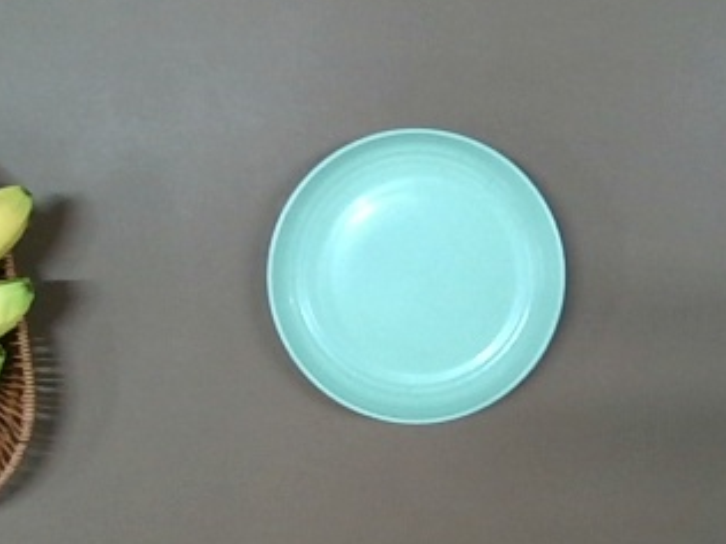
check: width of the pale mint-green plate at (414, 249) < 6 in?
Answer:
no
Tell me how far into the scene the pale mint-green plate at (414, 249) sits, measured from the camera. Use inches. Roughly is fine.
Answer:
It's about 24 in away.
